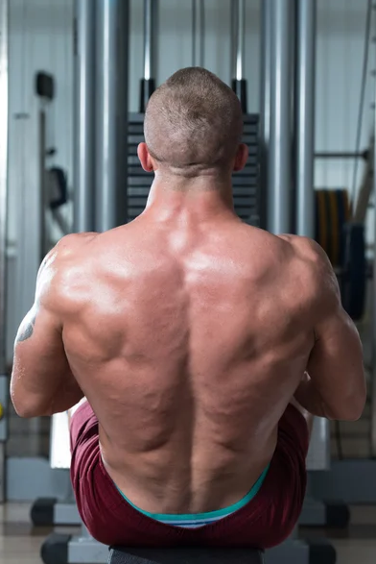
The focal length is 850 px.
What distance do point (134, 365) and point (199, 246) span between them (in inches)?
8.5

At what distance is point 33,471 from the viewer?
302 cm

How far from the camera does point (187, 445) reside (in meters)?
1.40

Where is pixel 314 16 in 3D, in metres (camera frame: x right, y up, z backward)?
(0.37, 0.78, -2.52)

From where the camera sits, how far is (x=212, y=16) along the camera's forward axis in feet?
18.5

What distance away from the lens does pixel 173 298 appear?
4.32ft

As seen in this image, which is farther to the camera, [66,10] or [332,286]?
[66,10]

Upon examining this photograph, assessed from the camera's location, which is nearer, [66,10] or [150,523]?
[150,523]

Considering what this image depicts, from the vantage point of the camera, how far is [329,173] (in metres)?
6.02

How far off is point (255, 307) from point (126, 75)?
4.60 feet

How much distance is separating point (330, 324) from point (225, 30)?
15.1 ft

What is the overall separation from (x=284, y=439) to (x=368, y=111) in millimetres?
5015

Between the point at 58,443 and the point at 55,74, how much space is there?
360cm

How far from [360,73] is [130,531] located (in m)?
4.94

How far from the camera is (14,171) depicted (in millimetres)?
5034

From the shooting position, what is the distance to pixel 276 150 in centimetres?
254

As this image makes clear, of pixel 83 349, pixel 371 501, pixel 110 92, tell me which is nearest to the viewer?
pixel 83 349

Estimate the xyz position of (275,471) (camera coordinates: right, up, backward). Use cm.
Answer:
(16, -34, -151)

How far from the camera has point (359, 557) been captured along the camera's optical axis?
2.53 m

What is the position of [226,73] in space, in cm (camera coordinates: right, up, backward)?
(25, 134, -549)

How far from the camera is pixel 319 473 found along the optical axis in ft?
9.82

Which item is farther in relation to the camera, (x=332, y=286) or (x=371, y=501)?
(x=371, y=501)

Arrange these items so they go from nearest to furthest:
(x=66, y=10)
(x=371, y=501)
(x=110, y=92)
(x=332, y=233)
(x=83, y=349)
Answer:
(x=83, y=349), (x=110, y=92), (x=371, y=501), (x=332, y=233), (x=66, y=10)
